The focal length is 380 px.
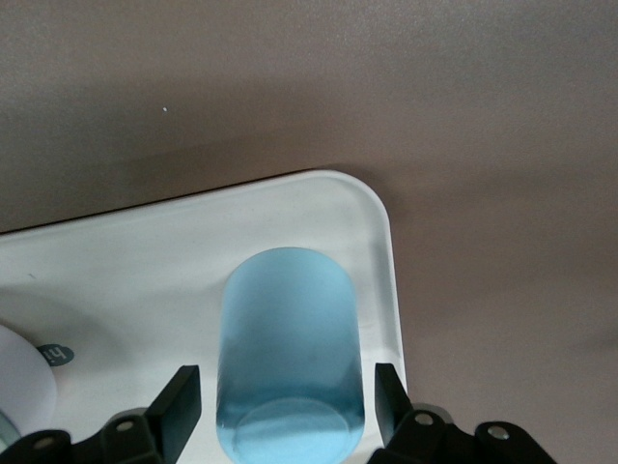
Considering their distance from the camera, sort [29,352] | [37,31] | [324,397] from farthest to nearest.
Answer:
[29,352], [37,31], [324,397]

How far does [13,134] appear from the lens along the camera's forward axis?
6.62 inches

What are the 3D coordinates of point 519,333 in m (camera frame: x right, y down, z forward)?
(0.135, 0.063, 0.241)

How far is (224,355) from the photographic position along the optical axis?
15.3cm

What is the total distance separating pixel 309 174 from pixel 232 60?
0.061 meters

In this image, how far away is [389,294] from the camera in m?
0.217

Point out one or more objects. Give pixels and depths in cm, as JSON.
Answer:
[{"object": "small light blue handleless tumbler", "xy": [289, 363], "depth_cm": 13.4}]

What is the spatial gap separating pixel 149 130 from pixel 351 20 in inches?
4.04

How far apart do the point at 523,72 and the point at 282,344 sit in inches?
6.51

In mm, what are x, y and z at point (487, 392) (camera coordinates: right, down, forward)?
(123, 110, 261)

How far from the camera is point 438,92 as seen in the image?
176 mm

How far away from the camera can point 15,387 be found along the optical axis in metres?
0.178

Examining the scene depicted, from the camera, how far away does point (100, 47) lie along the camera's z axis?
157 mm

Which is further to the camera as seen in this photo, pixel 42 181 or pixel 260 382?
pixel 42 181

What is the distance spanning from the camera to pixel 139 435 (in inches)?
4.10

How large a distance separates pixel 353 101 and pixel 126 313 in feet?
0.543

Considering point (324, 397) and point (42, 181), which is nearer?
point (324, 397)

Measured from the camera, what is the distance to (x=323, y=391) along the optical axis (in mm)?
130
